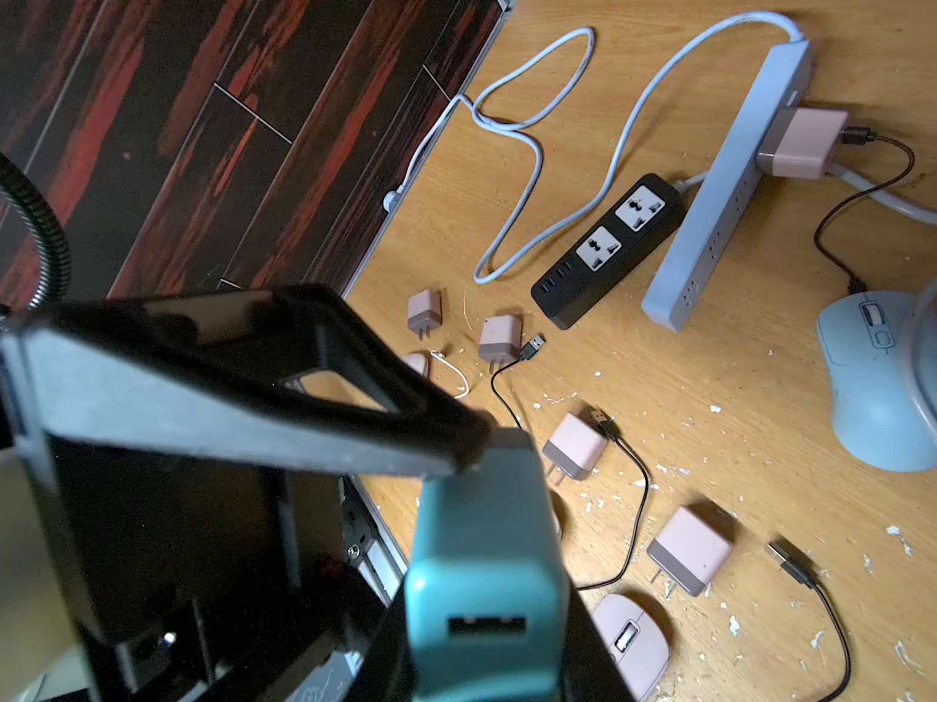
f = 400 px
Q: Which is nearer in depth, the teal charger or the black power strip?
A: In this photo, of the teal charger and the black power strip, the one closer to the camera is the teal charger.
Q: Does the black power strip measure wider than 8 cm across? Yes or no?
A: no
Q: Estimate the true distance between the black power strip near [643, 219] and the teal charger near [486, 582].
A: The distance separating the black power strip near [643, 219] and the teal charger near [486, 582] is roughly 38.2 cm.
